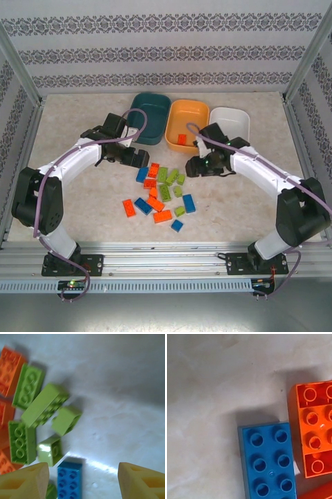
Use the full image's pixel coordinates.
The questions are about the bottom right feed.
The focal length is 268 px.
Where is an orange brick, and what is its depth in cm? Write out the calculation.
Location: (319, 427)
Edge pixels: (312, 383), (321, 475)
Size in pixels = sqrt((321 - 312)^2 + (475 - 383)^2) = 92 px
Real size: about 6.3 cm
Depth = focal length * real size / size in pixels = 268 * 6.3 / 92 = 18.4 cm
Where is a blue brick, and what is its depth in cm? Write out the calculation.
Location: (268, 472)
Edge pixels: (244, 476), (293, 470)
Size in pixels = sqrt((293 - 244)^2 + (476 - 470)^2) = 49 px
Real size: about 3.3 cm
Depth = focal length * real size / size in pixels = 268 * 3.3 / 49 = 18.0 cm
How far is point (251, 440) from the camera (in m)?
0.169
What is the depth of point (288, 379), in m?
0.194
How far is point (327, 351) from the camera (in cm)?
20.1
